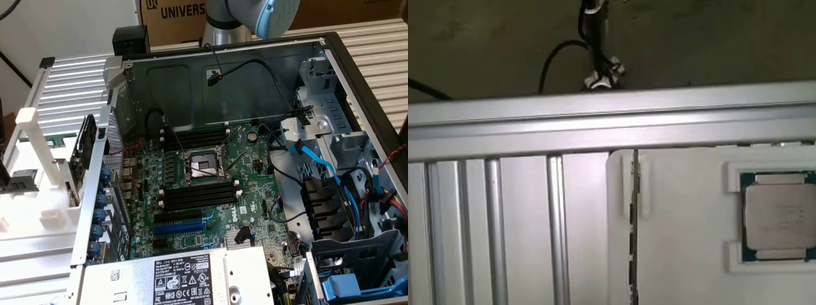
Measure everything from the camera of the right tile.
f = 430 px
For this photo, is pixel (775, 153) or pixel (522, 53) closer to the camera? Looks like pixel (775, 153).
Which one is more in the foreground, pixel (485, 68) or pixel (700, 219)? Pixel (700, 219) is closer to the camera.
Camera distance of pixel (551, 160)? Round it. It's about 27 cm away.
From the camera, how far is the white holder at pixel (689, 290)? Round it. Approximately 25 cm.
